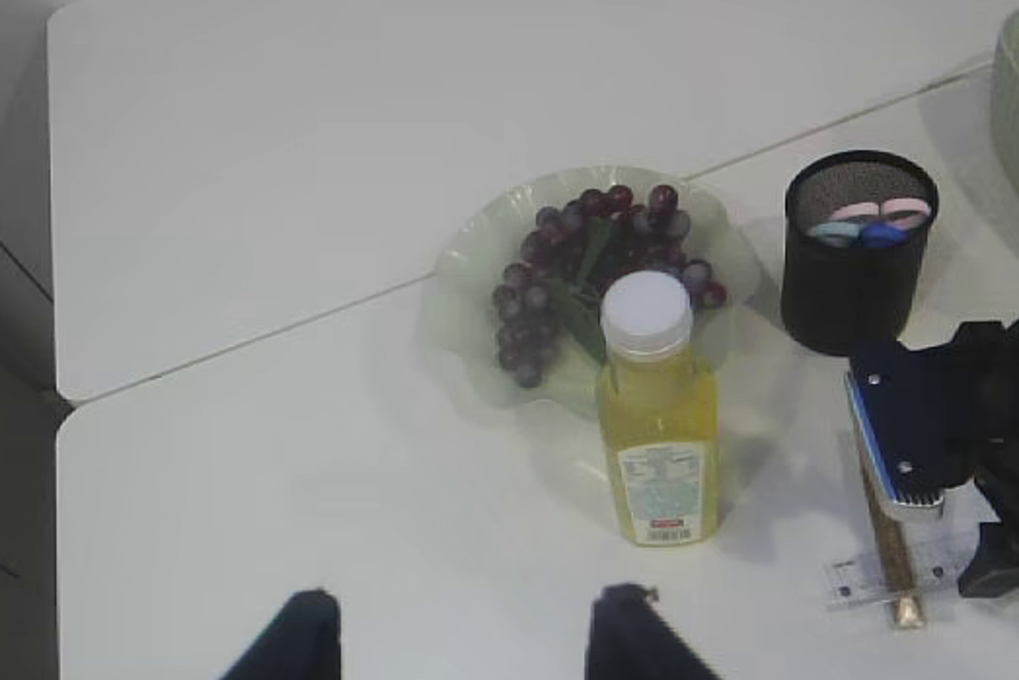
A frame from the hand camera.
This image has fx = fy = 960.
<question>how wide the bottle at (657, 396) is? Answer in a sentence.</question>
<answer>The bottle at (657, 396) measures 2.2 inches across.</answer>
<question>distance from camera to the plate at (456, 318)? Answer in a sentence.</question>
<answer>The plate at (456, 318) has a depth from the camera of 26.4 inches.</answer>
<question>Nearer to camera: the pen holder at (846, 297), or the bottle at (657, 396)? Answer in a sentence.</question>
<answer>Weighing the pen holder at (846, 297) against the bottle at (657, 396) for camera distance, the nearer is the bottle.</answer>
